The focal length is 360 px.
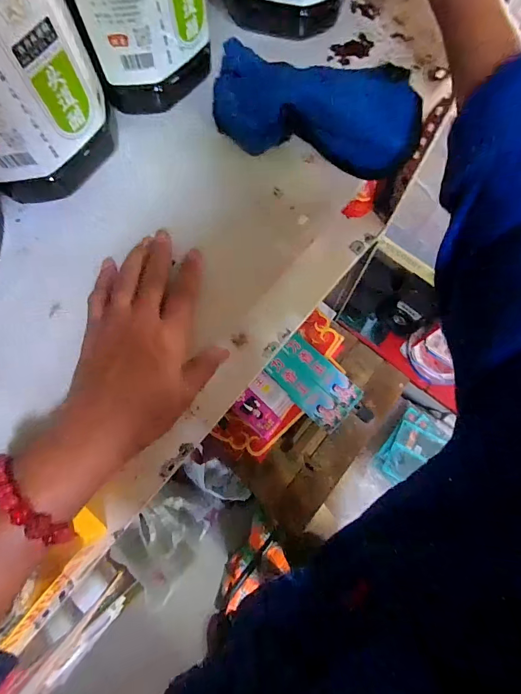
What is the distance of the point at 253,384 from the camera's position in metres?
0.956

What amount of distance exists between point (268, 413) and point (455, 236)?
27.51 inches

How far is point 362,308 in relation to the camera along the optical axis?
1.267 m

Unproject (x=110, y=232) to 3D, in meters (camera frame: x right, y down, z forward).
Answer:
(-0.128, -0.098, 0.305)

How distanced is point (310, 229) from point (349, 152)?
0.246ft

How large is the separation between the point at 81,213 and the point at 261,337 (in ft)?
1.147

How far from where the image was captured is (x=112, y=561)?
4.213ft

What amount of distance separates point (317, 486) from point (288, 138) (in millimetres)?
897

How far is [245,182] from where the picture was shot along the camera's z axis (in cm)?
31.9

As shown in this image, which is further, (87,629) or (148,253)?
(87,629)

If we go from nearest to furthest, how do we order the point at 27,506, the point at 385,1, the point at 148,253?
the point at 27,506, the point at 148,253, the point at 385,1

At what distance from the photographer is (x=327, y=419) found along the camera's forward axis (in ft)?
3.066

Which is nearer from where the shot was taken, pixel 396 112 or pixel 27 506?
pixel 27 506

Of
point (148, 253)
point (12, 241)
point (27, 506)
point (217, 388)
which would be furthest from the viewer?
point (217, 388)

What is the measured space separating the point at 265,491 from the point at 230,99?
36.91 inches

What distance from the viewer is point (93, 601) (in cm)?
122.1

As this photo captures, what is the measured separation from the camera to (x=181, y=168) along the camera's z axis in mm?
326

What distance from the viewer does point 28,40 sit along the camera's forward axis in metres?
0.220

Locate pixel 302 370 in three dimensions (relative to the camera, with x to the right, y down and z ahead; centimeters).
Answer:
(11.5, 6.4, 97.4)

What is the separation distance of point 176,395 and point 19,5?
0.249m

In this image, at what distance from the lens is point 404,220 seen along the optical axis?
1.057 m

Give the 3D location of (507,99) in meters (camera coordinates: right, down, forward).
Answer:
(0.191, -0.192, 0.276)

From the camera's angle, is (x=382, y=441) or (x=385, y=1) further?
(x=382, y=441)
